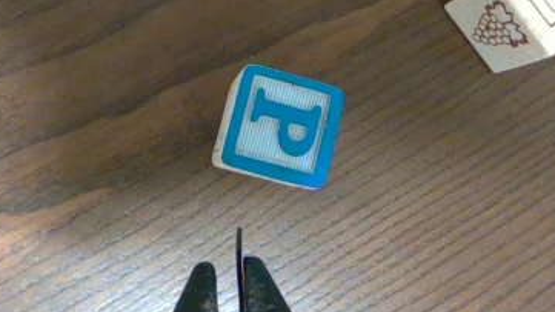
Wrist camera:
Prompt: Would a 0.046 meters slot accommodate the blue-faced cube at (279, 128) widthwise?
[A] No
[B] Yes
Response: B

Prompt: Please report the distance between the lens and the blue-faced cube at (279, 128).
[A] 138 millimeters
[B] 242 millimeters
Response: A

